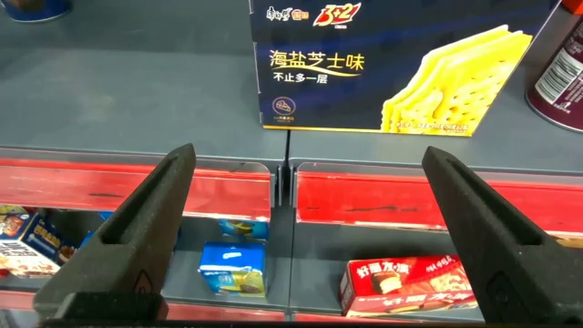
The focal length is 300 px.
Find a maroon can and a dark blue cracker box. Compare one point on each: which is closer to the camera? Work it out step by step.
Maroon can: pixel (556, 95), depth ≈ 22.4 cm
Dark blue cracker box: pixel (231, 268), depth ≈ 44.5 cm
Compare the depths: 22.4 < 44.5
Closer: maroon can
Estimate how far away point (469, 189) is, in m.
0.10
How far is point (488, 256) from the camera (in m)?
0.08
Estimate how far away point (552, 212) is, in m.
0.21
